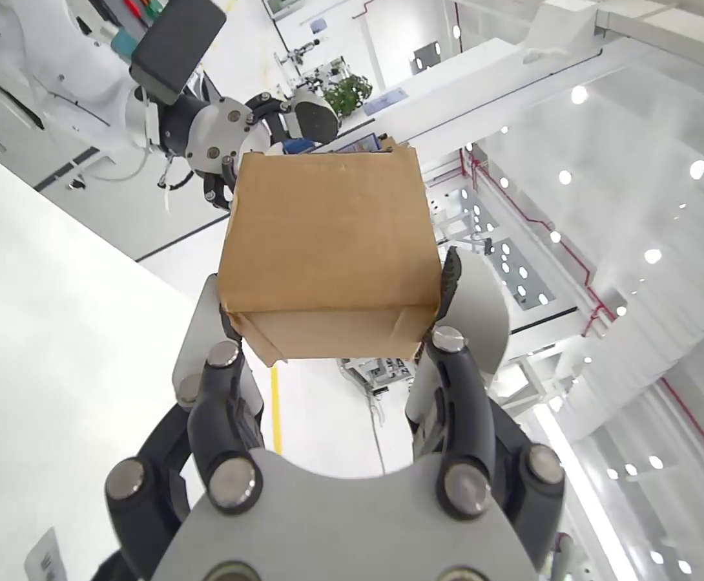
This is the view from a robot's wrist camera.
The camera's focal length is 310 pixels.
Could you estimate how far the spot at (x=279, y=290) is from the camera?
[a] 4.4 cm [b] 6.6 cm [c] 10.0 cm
c
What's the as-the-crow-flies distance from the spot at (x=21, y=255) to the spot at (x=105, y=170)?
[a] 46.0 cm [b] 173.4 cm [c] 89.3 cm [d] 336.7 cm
a
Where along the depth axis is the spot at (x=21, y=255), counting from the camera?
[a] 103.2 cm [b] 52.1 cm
b
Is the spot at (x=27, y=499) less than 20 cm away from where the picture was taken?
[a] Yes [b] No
b
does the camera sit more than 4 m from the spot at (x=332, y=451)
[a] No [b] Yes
a
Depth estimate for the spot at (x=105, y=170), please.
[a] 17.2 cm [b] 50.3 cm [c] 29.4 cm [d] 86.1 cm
d
